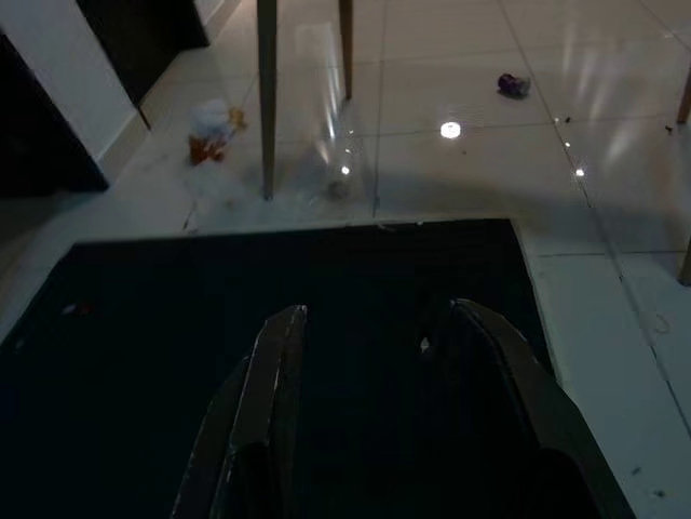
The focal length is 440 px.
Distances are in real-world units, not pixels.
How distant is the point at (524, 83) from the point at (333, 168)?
2.3 ft

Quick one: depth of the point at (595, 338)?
2.8 ft

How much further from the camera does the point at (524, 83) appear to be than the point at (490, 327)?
4.5 ft

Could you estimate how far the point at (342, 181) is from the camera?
4.1 ft

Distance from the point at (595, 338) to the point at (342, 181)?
2.4 ft

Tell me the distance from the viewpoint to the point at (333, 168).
4.3 ft

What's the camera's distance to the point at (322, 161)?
4.4 ft

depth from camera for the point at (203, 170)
4.6 ft

